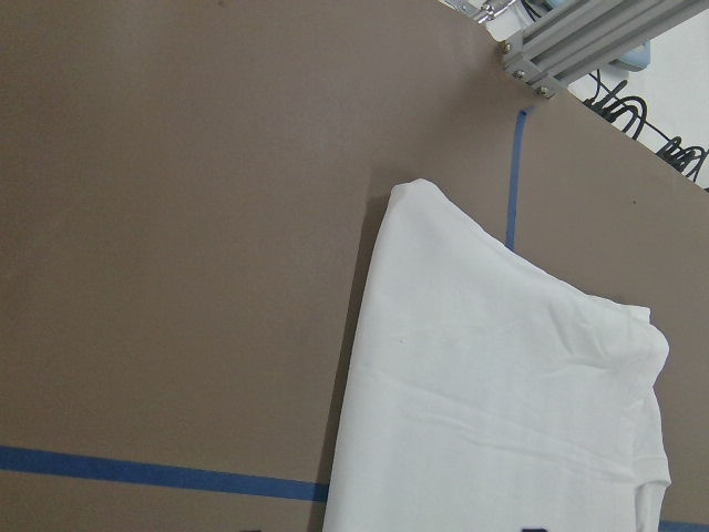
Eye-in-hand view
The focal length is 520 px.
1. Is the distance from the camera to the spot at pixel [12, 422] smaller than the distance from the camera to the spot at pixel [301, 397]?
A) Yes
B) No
A) Yes
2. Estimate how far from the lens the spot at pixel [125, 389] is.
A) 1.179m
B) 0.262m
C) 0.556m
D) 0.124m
B) 0.262m
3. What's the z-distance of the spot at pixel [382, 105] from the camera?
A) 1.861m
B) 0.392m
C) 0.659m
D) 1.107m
B) 0.392m
